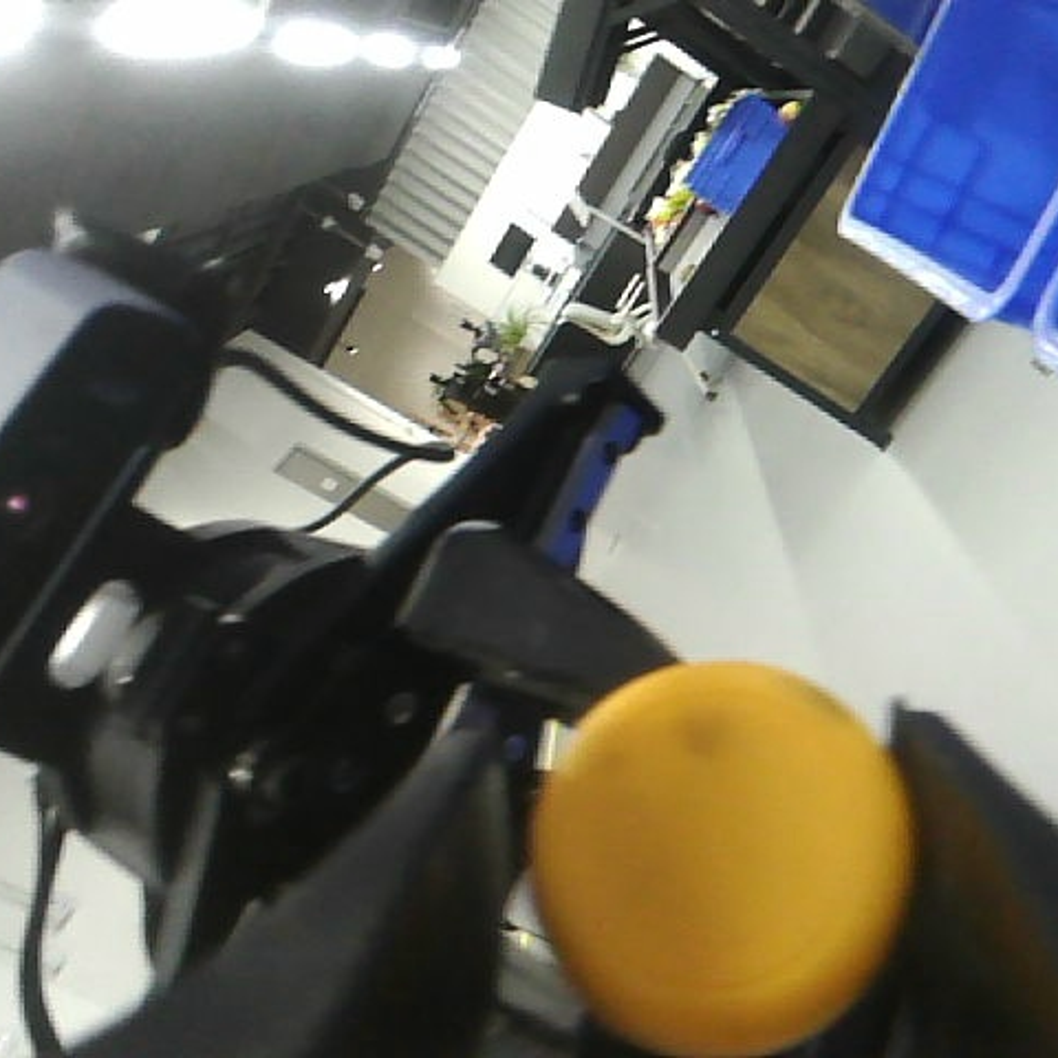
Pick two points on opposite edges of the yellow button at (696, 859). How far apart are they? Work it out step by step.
Real size: about 3.6 cm
Edges: (534, 859), (911, 859)
Size in pixels = 911 - 534 = 377 px
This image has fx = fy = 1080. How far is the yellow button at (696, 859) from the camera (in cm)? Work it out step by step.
Distance = focal length * real size / size in pixels = 1080 * 3.6 / 377 = 10.3 cm
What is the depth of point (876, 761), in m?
0.108
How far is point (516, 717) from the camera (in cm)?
19.2
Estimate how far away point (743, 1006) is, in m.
0.098
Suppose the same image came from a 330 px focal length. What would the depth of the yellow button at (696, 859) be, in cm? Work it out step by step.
Distance = focal length * real size / size in pixels = 330 * 3.6 / 377 = 3.2 cm
